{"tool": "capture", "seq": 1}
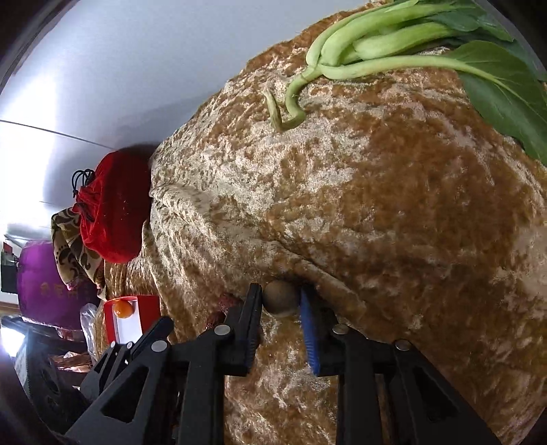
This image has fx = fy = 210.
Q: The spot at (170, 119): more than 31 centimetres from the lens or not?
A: No.
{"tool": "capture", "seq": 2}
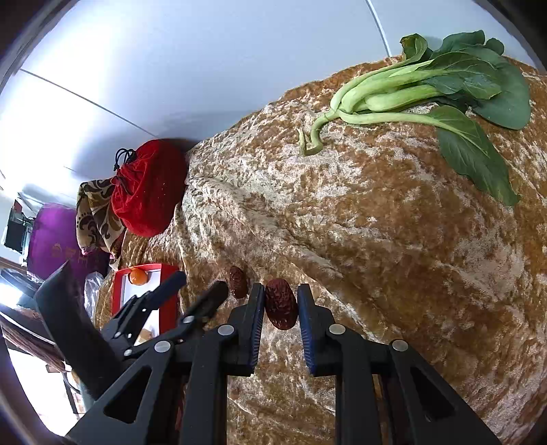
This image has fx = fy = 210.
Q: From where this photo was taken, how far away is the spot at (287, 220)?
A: 18.7 centimetres.
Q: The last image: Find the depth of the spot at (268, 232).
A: 18.1 centimetres.
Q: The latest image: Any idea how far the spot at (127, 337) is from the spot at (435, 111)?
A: 31.9 centimetres.
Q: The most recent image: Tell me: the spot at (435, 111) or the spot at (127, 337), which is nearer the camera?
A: The spot at (435, 111).
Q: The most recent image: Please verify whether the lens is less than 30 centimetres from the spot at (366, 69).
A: Yes.
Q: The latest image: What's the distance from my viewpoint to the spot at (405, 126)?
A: 14.2 centimetres.
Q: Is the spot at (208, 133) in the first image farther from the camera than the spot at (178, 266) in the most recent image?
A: No.
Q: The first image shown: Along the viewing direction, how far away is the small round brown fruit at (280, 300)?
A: 11.3 centimetres.
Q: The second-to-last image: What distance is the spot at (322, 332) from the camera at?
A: 7.8 centimetres.
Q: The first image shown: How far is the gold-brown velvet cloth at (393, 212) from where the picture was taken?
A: 8.8 centimetres.
